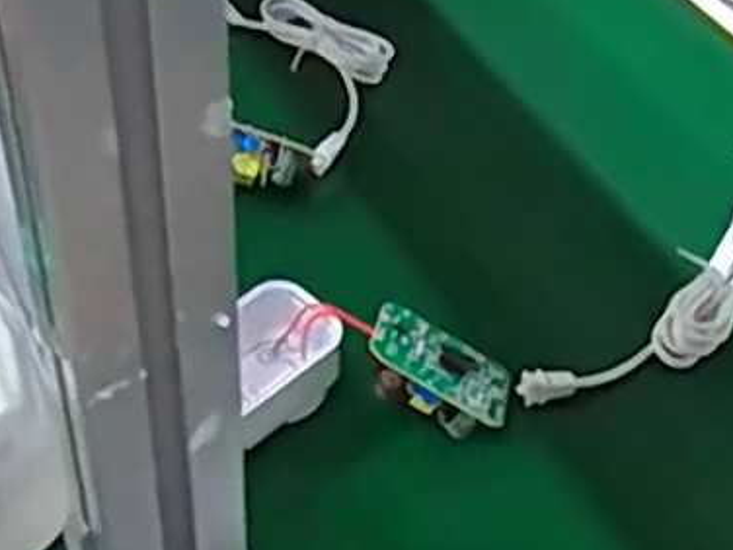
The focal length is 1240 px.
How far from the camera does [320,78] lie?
659 mm

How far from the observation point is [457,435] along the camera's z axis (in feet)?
1.617

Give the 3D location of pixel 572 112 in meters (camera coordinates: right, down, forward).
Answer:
(0.136, -0.108, 0.814)

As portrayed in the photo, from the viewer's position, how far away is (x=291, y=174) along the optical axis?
58.6cm

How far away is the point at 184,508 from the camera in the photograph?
1.109 feet

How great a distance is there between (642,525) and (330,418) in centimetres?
12.8

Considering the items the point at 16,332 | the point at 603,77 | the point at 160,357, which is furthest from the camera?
the point at 603,77

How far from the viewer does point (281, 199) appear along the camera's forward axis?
0.604 metres

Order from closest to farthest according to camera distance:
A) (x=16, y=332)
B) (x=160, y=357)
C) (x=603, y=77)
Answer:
(x=160, y=357)
(x=16, y=332)
(x=603, y=77)

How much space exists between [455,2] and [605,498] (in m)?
0.442

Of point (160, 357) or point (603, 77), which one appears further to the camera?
point (603, 77)

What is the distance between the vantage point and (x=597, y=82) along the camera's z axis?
2.648 ft

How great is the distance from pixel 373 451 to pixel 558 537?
78mm

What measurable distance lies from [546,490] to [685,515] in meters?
0.053

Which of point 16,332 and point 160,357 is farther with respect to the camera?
point 16,332

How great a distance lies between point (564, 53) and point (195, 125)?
59.8 centimetres

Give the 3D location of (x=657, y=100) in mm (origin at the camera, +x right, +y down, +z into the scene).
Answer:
(189, -113, 795)

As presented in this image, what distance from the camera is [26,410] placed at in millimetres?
397

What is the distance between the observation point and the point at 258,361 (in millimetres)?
513

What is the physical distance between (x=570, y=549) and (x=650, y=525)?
33 millimetres

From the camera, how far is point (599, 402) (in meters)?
0.512

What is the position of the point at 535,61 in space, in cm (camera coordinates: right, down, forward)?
(11.2, -14.2, 81.8)
